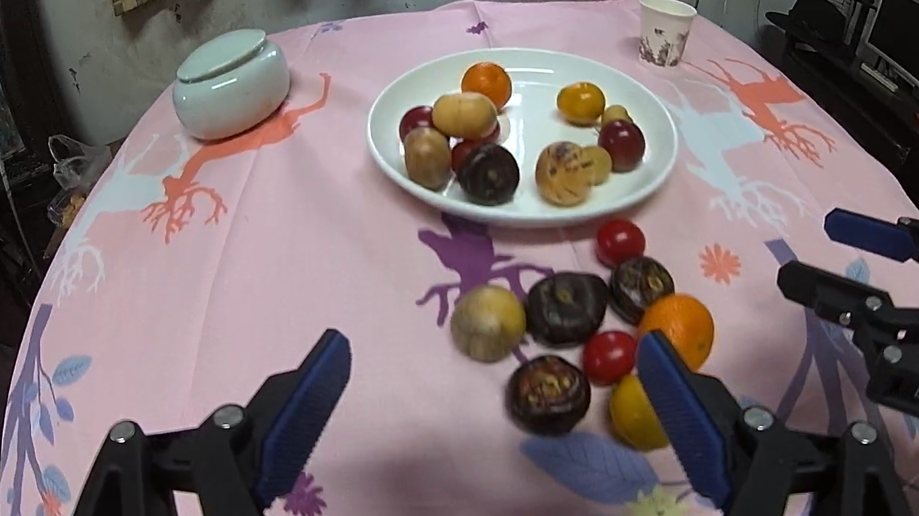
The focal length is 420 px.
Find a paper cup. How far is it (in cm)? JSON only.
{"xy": [666, 19], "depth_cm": 40.4}
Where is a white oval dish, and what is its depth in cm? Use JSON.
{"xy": [531, 122], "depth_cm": 36.6}
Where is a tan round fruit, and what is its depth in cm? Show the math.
Position in the image: (490, 316)
Edge pixels: (475, 360), (501, 287)
Size in the image = √((501 - 475)² + (360 - 287)²) = 77 px
Physical size ≈ 4.1 cm
Distance from the camera = focal length × physical size / size in the image = 420 × 4.1 / 77 = 22.4 cm
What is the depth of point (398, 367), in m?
0.213
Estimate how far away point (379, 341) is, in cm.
22.3
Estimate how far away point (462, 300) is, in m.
0.218
